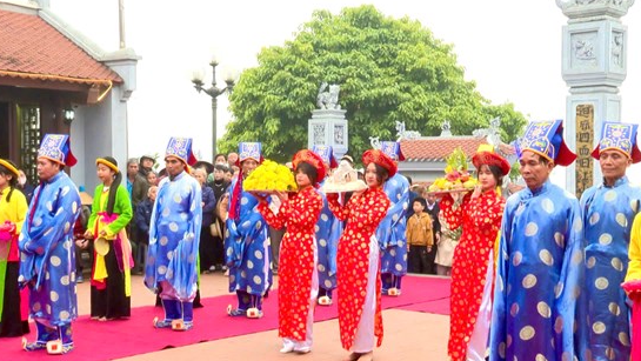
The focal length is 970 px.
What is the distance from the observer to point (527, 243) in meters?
5.00

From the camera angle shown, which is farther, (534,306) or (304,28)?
(304,28)

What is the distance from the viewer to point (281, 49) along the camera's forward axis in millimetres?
35664

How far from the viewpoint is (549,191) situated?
5065 mm

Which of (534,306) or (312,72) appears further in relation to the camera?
(312,72)

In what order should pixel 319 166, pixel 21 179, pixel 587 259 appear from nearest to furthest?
1. pixel 587 259
2. pixel 319 166
3. pixel 21 179

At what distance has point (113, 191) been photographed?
9026 mm

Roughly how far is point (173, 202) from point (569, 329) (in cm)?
443

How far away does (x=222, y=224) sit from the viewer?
13348mm

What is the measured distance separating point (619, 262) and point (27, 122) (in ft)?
38.0

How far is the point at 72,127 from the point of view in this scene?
16.2m

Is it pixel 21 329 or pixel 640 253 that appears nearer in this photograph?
pixel 640 253

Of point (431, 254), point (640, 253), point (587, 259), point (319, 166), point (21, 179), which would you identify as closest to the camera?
point (640, 253)

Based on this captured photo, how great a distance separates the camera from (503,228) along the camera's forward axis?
16.9 feet

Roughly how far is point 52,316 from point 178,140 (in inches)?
80.0

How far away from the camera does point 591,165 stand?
13.6 metres

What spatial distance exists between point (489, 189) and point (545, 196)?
161 cm

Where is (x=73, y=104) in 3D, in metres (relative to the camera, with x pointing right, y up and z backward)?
(-4.01, 1.24, -15.90)

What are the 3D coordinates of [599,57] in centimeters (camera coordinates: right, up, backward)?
(382, 169, -1329)

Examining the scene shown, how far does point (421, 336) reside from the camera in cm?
840

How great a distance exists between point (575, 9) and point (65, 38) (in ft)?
27.7

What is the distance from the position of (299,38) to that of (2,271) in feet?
93.3

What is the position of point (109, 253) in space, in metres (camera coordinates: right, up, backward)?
(-1.99, -0.69, -9.24)
